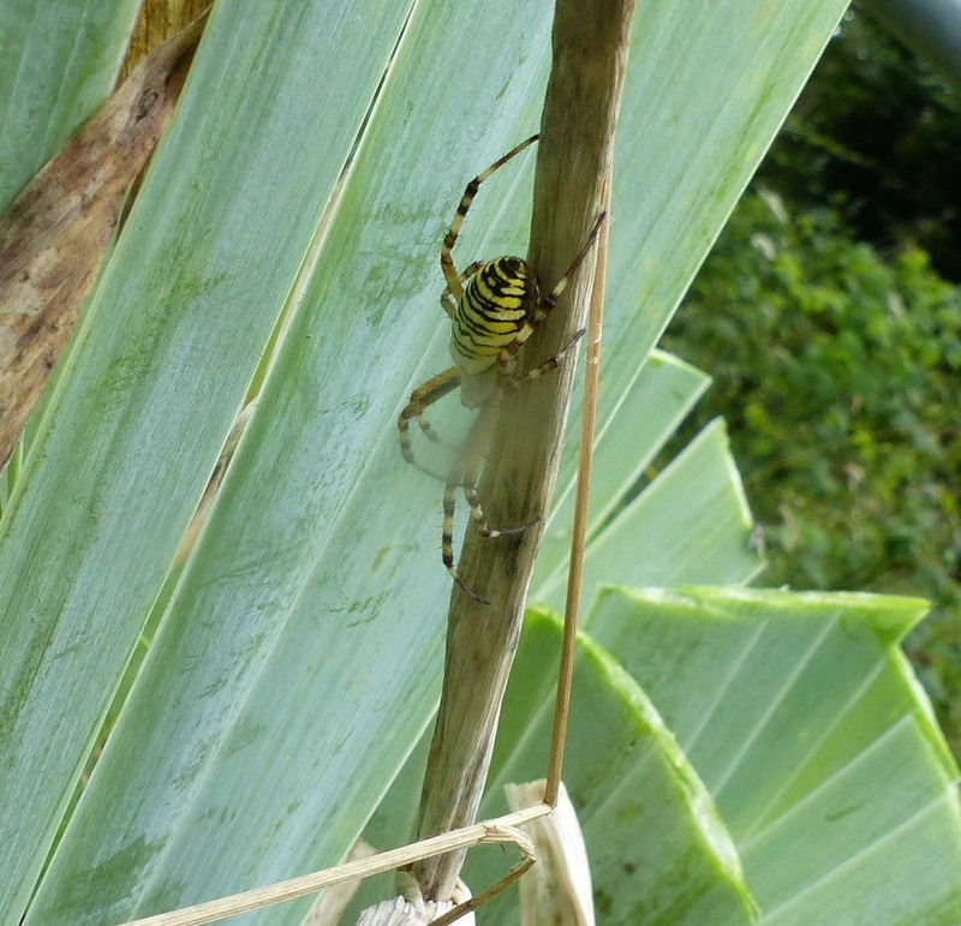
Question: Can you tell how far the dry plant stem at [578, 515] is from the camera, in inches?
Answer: 5.4 in

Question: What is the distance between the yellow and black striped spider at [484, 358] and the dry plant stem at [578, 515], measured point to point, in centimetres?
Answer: 3.0 cm

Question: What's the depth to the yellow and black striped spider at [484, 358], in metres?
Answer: 0.161 m

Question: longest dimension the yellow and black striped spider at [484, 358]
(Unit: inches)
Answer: 1.7 in

